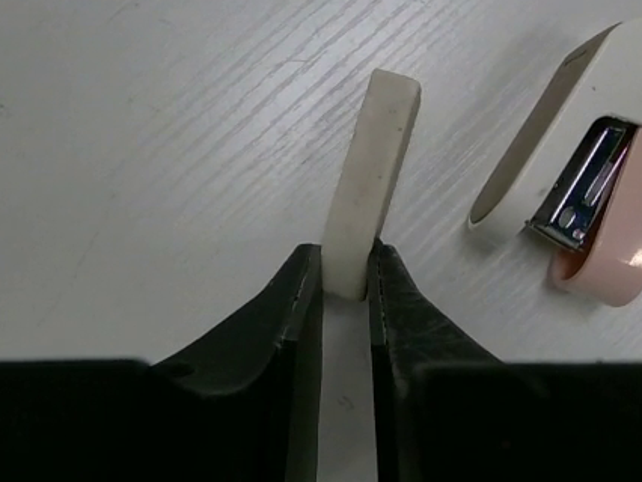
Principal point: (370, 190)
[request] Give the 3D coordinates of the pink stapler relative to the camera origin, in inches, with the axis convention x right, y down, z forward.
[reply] [2.1, -0.2, 5.4]
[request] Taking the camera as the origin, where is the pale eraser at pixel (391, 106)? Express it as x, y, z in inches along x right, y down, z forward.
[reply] [0.2, -0.8, 5.9]
